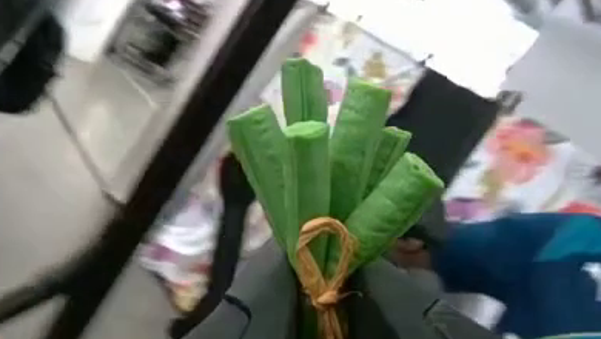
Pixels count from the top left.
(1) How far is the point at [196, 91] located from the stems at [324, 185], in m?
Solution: Best guess: 0.424 m.
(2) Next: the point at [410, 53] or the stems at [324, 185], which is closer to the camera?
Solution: That would be the stems at [324, 185].
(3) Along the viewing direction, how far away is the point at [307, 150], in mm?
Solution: Around 89 mm.
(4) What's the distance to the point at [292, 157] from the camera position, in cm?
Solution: The depth is 9.0 cm.
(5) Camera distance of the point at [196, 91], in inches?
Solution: It's 19.4 in away.
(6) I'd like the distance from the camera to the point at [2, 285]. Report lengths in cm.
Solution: Close to 200.6 cm.
